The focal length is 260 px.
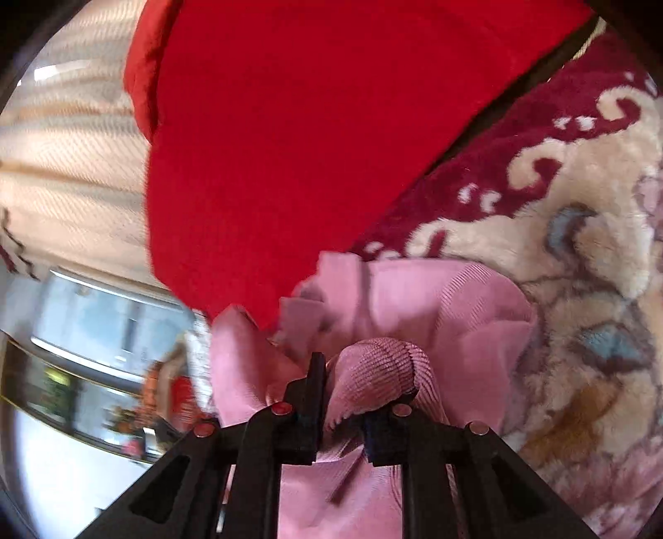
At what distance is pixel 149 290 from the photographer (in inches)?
46.26

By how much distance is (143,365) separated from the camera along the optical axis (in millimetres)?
1056

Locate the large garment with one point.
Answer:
(435, 299)

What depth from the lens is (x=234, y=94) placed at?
0.868 ft

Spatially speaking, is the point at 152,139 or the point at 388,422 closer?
the point at 388,422

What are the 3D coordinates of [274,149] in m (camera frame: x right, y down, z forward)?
(-0.085, -0.196, 0.303)

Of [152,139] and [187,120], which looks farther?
[152,139]

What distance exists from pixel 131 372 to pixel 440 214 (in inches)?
60.30

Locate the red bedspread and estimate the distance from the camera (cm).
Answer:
(290, 145), 28.9 cm

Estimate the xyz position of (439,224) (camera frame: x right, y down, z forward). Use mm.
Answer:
(87, -57, 198)

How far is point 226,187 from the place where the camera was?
395 millimetres

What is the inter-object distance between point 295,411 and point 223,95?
0.417 m

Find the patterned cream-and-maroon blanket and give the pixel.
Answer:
(580, 232)

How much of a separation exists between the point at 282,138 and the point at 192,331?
86.3 centimetres

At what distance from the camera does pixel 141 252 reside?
37.46 inches

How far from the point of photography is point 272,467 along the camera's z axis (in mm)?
53

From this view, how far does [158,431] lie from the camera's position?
33.7 cm

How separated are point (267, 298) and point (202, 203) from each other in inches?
9.80

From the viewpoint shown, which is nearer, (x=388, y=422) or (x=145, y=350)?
(x=388, y=422)

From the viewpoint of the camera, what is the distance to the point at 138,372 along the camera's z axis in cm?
102.6
